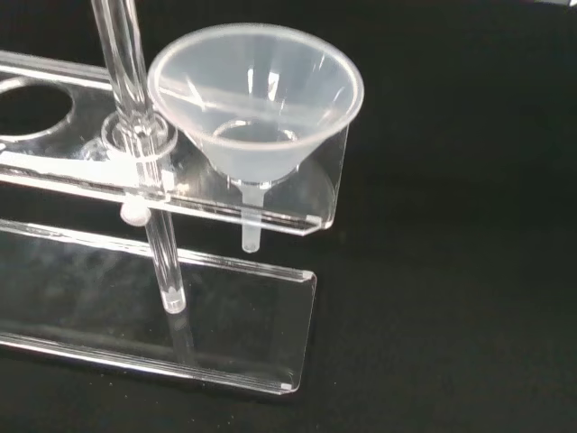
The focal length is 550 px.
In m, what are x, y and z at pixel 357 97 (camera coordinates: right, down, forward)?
(0.028, -0.050, 0.230)

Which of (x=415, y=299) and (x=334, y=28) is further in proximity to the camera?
(x=334, y=28)

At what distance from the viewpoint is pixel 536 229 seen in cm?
47.5

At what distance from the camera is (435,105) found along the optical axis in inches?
22.46

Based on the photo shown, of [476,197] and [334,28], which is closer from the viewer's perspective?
[476,197]

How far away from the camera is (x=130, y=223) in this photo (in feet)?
0.90

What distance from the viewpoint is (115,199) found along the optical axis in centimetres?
24.9

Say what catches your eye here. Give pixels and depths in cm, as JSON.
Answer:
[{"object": "stand", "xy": [180, 317], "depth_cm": 39.9}]

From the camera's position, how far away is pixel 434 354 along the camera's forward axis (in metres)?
0.40

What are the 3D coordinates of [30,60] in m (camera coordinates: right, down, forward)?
(-0.135, -0.081, 0.288)

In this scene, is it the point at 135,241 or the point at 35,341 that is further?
the point at 135,241

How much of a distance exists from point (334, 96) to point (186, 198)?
3.17 inches

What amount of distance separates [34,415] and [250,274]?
170 mm

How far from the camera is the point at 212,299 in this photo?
40.9 centimetres

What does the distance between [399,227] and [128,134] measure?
0.27 m

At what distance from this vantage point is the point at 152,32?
618mm

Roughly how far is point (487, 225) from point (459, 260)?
1.93 inches

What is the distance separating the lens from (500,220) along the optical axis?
47.9cm
